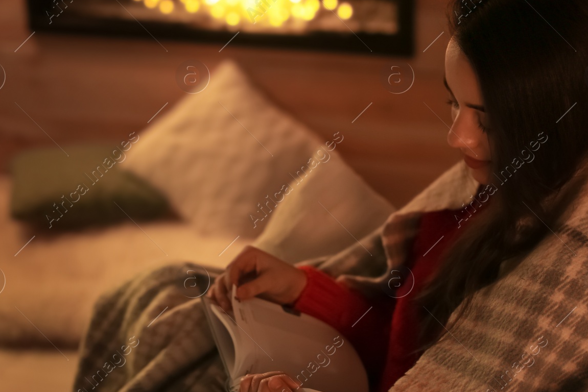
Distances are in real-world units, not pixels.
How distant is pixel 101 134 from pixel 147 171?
333 millimetres

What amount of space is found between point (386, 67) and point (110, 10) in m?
0.75

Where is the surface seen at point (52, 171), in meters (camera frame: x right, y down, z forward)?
(-0.62, -0.06, 1.77)

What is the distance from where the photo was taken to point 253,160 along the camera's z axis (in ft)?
5.34

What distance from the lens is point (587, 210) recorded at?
2.31 ft

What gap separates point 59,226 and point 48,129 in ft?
1.40

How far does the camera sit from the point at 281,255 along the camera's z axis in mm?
1224

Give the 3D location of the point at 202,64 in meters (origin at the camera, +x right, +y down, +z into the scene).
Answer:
(-0.24, -0.34, 1.80)

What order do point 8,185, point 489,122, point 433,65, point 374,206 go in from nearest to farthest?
point 489,122 < point 374,206 < point 433,65 < point 8,185

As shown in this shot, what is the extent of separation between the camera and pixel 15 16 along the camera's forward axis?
192cm

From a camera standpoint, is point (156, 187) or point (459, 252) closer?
point (459, 252)

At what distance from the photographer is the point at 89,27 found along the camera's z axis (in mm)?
1827

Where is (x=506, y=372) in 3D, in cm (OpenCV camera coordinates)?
(21, 18, 69)

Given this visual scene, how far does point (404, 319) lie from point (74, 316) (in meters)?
0.78

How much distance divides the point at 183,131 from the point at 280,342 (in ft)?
3.19

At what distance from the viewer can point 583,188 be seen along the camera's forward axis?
0.72 meters

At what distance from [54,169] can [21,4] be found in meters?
0.50

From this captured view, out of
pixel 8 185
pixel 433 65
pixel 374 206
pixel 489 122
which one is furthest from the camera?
pixel 8 185

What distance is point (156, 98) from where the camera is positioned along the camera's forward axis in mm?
1889

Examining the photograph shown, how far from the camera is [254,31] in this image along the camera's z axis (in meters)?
1.71

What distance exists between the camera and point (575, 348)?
0.68m

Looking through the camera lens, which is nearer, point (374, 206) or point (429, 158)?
point (374, 206)

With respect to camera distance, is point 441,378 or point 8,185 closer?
point 441,378
